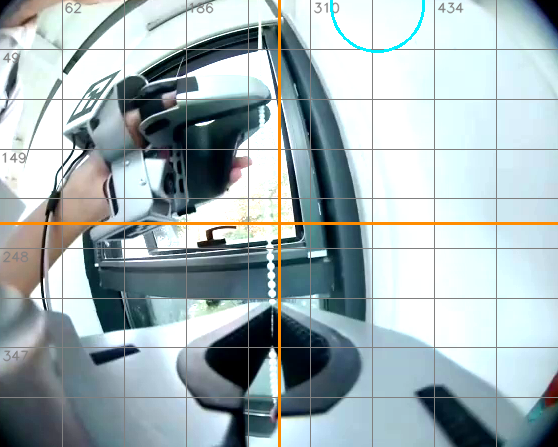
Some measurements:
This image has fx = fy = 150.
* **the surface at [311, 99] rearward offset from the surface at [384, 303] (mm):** 80
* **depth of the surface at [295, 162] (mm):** 265
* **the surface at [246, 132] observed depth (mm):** 137
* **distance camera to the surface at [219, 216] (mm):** 520
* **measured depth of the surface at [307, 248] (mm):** 253
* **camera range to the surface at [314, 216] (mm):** 256
